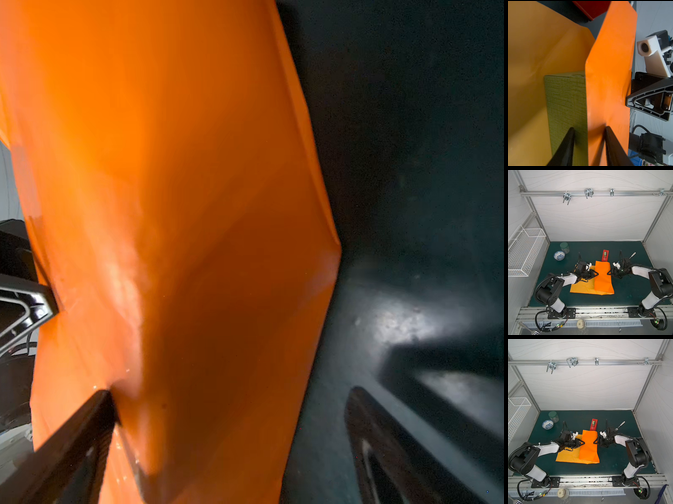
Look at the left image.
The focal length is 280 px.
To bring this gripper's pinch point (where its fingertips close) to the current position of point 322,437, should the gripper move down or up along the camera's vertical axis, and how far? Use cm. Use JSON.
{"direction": "down", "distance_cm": 2.9}

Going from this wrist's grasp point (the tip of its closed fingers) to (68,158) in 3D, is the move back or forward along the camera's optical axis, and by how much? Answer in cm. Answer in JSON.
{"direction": "back", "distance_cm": 3.6}

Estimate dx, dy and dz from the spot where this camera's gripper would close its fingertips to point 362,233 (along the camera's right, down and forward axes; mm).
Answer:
(47, -53, 4)

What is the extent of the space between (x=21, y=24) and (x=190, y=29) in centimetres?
3.6

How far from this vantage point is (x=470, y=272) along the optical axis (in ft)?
0.268

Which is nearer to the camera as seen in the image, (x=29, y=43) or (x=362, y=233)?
(x=29, y=43)

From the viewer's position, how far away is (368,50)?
3.39 inches

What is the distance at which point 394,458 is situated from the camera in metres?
0.072

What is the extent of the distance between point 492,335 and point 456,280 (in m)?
0.016

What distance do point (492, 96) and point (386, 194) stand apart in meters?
0.031

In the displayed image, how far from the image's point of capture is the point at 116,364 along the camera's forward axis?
3.20 inches

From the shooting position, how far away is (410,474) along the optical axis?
0.228 feet

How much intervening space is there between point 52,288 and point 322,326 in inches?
5.01

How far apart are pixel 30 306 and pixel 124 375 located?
0.096 metres

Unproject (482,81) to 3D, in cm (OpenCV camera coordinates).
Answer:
(5.5, -3.8, 7.2)

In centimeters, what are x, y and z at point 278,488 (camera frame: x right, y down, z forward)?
(1.3, 11.4, 15.1)

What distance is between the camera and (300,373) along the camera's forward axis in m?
0.120

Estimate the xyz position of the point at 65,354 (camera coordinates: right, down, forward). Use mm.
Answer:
(-91, 47, 131)

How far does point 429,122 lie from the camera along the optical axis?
0.264ft

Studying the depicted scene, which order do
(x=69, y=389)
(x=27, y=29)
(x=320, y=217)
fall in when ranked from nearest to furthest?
(x=27, y=29), (x=320, y=217), (x=69, y=389)

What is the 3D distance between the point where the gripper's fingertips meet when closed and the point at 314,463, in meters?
0.072

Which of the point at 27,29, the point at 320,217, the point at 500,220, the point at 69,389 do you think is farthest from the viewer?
the point at 69,389

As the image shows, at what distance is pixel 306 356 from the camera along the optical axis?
0.117m

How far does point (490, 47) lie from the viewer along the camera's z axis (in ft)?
0.228

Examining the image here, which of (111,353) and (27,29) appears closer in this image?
(27,29)
